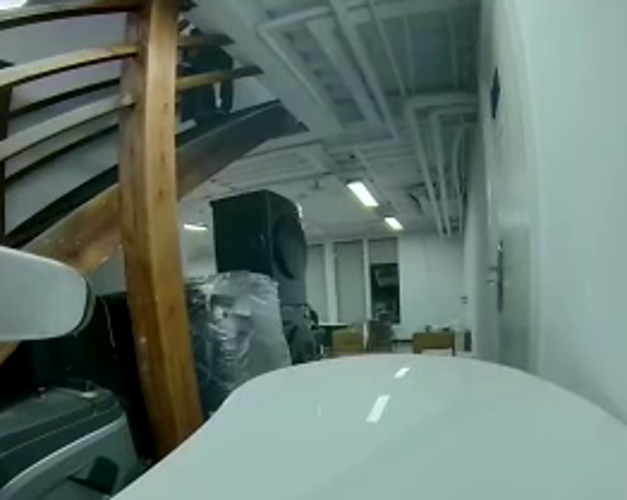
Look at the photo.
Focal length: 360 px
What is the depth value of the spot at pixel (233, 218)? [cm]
248.4 cm.
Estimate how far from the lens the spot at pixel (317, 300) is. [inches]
170.4 in.
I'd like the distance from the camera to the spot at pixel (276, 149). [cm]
329.4 cm.
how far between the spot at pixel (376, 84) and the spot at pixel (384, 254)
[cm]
233.3 cm.
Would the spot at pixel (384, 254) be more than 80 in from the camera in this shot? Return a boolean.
True
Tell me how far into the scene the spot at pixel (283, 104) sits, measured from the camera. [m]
2.585 m.
